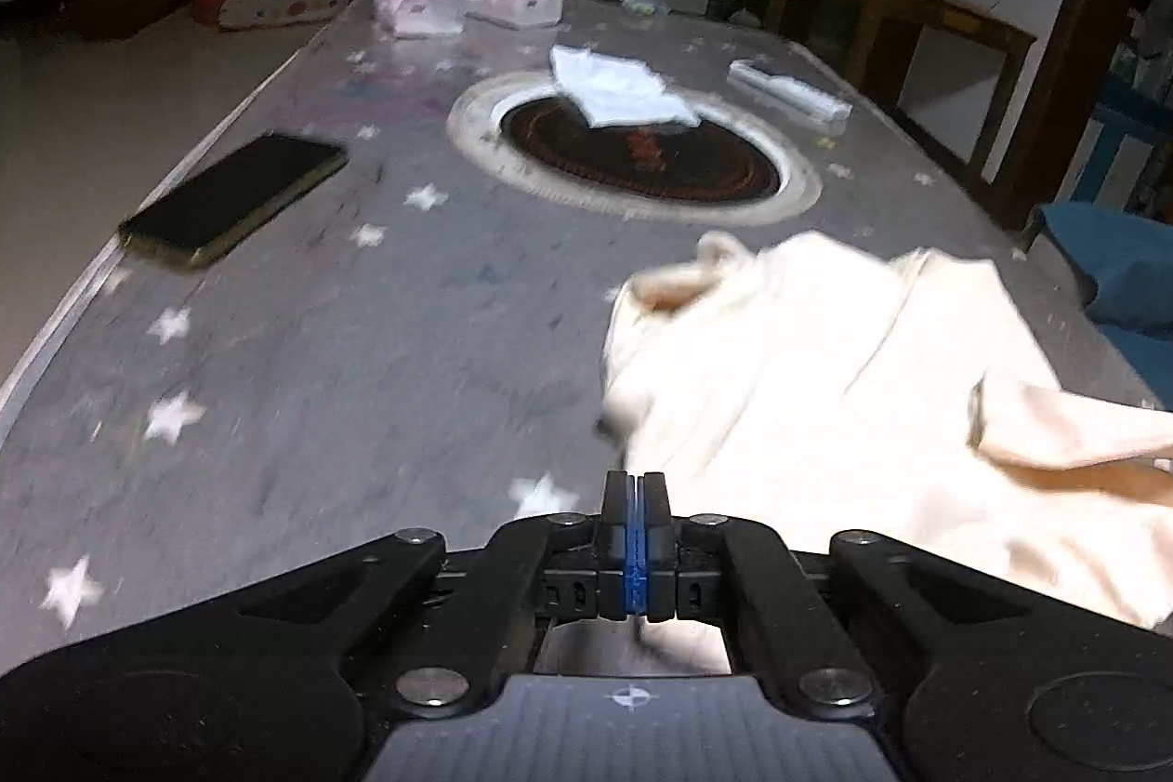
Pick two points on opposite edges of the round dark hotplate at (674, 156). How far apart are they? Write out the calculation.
True size ~ 23.5 cm
Edges: (502, 134), (778, 170)
Apparent size = sqrt((778 - 502)**2 + (170 - 134)**2) = 278 px
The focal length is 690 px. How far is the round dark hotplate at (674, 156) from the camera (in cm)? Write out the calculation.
Depth = focal length * true size / apparent size = 690 * 23.5 / 278 = 58.3 cm
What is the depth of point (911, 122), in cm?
296.4
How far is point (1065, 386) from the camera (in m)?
0.387
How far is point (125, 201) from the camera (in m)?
1.521
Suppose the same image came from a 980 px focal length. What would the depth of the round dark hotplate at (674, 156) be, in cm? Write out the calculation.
Depth = focal length * true size / apparent size = 980 * 23.5 / 278 = 82.8 cm
